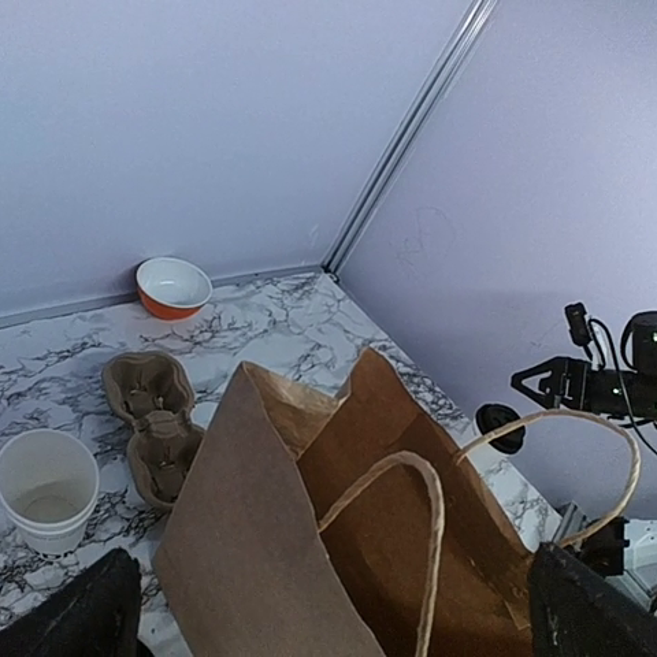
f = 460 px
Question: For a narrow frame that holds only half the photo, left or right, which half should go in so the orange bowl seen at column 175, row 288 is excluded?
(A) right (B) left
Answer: A

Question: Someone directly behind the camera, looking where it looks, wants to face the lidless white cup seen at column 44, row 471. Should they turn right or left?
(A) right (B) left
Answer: B

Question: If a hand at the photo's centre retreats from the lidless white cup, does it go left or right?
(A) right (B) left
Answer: A

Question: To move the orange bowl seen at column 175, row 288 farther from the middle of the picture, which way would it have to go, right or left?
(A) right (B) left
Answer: B

